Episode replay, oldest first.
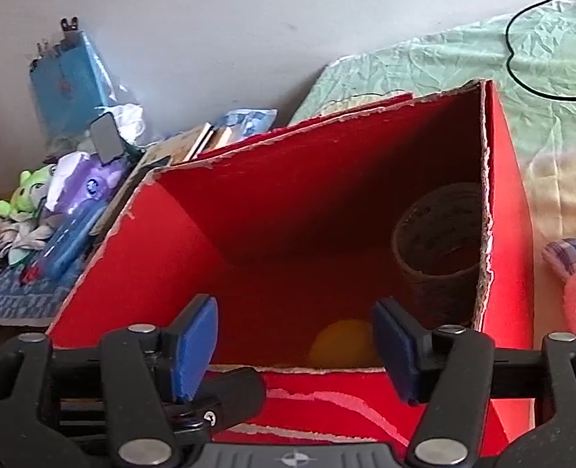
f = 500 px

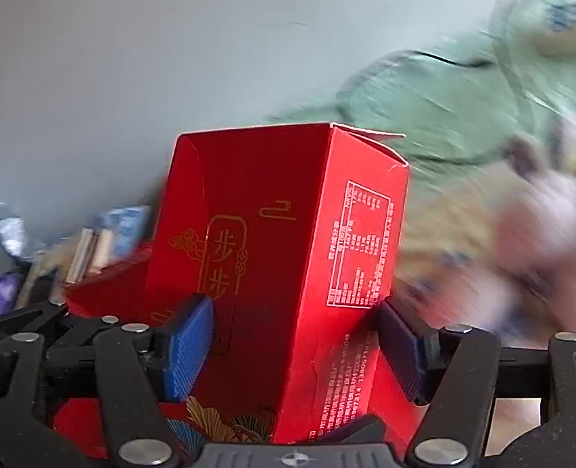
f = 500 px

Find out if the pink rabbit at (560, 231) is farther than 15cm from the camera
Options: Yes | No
Yes
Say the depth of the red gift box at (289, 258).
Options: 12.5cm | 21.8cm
12.5cm
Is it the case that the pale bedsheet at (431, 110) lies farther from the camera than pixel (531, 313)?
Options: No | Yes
Yes
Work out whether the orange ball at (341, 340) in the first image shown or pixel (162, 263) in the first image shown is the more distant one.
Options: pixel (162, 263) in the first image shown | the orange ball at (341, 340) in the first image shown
pixel (162, 263) in the first image shown
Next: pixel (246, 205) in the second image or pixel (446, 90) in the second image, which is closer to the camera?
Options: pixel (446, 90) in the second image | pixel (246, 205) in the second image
pixel (246, 205) in the second image
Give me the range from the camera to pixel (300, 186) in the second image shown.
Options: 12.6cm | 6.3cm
12.6cm
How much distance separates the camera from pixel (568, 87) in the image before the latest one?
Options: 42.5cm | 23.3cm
42.5cm
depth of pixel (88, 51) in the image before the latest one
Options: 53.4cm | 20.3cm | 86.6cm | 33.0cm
86.6cm
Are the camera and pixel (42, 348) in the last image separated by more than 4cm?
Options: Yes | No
Yes
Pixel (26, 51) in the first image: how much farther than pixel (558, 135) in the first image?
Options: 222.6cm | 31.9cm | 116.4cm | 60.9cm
60.9cm
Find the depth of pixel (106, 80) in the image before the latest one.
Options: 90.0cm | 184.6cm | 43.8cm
90.0cm
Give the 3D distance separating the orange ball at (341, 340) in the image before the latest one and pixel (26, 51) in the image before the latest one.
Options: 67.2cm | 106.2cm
106.2cm
